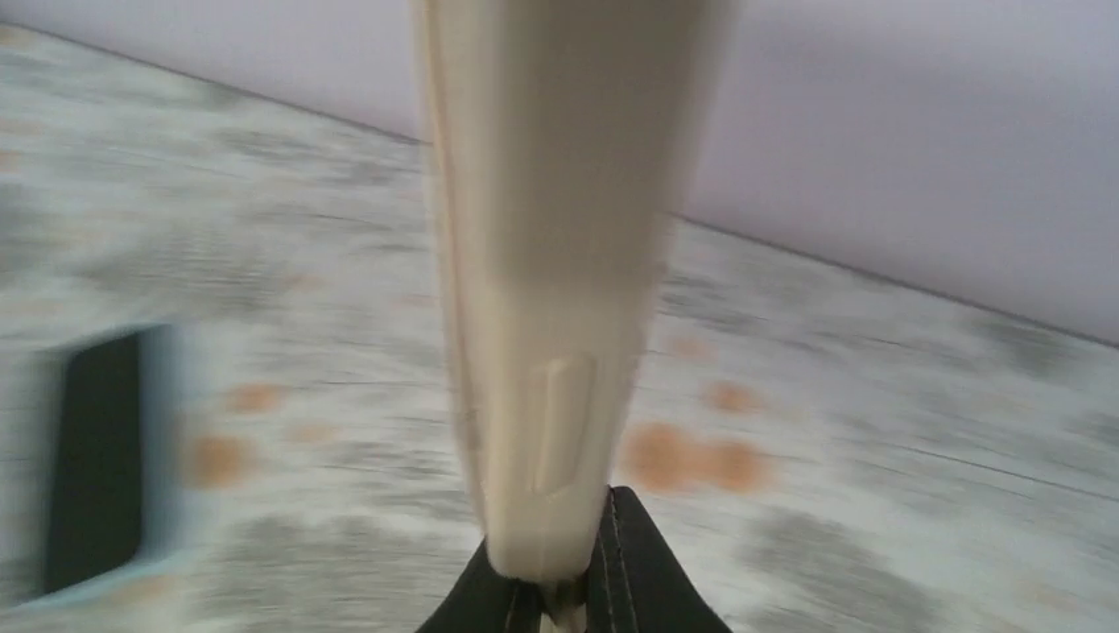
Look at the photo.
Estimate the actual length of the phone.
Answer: 157 mm.
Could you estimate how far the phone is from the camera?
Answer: Maybe 285 mm.
